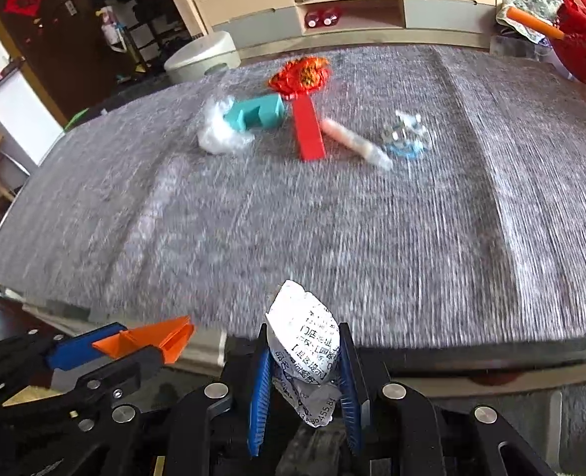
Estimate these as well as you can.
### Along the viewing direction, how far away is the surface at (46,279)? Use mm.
about 272 mm

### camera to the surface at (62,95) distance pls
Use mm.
about 1491 mm

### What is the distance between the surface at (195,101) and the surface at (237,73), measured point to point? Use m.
about 0.078 m

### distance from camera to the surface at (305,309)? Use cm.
about 10.8 cm

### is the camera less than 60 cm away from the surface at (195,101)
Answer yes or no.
yes

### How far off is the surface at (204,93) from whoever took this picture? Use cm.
about 39.7 cm

